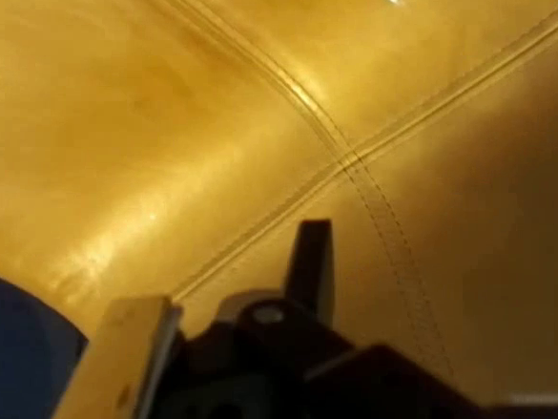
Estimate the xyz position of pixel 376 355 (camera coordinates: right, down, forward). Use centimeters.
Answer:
(1.4, 2.0, 9.8)

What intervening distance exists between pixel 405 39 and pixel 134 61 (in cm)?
14.1

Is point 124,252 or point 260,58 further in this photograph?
point 124,252

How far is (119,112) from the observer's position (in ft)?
1.300

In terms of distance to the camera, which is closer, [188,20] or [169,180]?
[188,20]

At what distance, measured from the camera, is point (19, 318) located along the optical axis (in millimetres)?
1693

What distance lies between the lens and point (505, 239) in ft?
1.077

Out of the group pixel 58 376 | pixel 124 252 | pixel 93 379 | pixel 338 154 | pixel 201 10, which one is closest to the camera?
pixel 93 379

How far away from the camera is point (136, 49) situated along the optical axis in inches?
14.57

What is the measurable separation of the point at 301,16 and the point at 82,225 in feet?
0.623

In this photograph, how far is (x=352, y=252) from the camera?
392 mm

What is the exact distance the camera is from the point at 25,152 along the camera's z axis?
41.1 centimetres

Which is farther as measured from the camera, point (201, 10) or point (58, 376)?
point (58, 376)

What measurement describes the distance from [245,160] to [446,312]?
0.150 meters

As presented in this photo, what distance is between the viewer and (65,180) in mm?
426

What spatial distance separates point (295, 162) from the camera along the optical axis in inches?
16.22

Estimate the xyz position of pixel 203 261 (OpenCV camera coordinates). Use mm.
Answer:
(-45, 32, 449)

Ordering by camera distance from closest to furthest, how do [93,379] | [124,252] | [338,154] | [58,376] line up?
[93,379] < [338,154] < [124,252] < [58,376]

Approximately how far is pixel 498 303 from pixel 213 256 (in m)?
0.191

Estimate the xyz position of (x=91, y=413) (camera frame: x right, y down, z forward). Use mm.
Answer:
(-23, 26, 97)

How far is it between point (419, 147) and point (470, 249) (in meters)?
0.070

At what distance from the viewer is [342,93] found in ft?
1.256

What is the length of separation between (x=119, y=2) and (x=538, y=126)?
0.213 m
